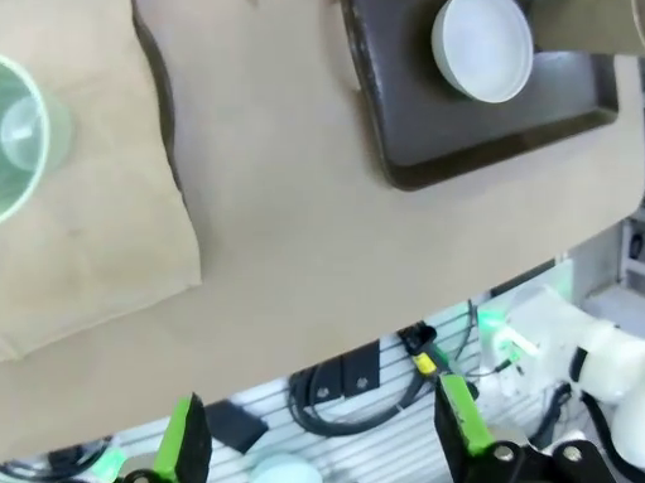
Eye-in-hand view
depth from camera for the point at <75, 439>
Use a full sentence.
Seen from the camera, the point at <75, 439> lies at a depth of 38.4 cm.

The point at <57, 69> — depth? Use a full sentence.
Measured from the camera, the point at <57, 69> is 28.7 cm away.

Measure the straight-line distance from the point at <143, 164> to the point at <490, 8>. Use a full sentence.
The estimated distance from the point at <490, 8> to the point at <143, 164> is 37.7 cm.

How far are the point at <486, 236> and the point at <75, 439> from each other? Use a full sentence.
The point at <486, 236> and the point at <75, 439> sit about 54.2 cm from each other.

How much distance separates the camera from the point at <486, 236>? Use a full sentence.
The estimated depth of the point at <486, 236> from the camera is 57.7 cm.

Work out how far the point at <215, 208> is from the camera's viewpoint. Use a full sentence.
Measured from the camera, the point at <215, 208> is 39.9 cm away.

The point at <490, 8> — depth? Use a full sentence.
From the viewpoint of this photo, the point at <490, 8> is 41.7 cm away.

Let me check the distance from the point at <212, 202> to the point at <215, 208>. Reply in plain English.
Straight-line distance, the point at <212, 202> to the point at <215, 208>: 0.6 cm.

